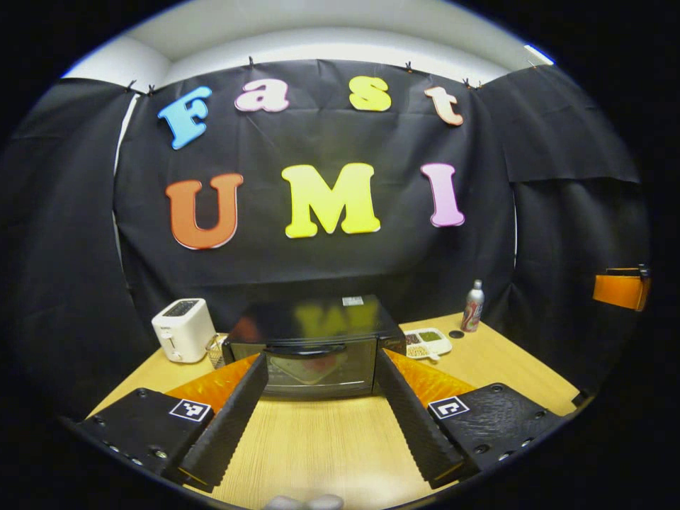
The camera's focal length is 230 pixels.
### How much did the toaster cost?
Can't tell from the photo.

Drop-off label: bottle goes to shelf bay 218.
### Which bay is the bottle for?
The bottle goes to shelf bay 218.

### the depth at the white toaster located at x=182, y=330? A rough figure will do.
approx. 17 inches

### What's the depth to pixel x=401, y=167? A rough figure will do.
approx. 32 inches

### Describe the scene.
A wide fisheye view shows a light wooden table with several kitchen items on it, in front of black curtains. Large colourful letters are fixed to the curtain in two rows. Two dark gripper fingers with orange parts reach in from the lower edge.

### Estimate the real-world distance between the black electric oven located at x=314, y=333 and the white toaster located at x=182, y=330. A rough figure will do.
approx. 14 inches

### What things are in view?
Oven, toaster, bottle, divided tray, letters, curtains, table, gripper.

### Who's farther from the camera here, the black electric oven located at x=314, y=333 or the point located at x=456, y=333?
the point located at x=456, y=333

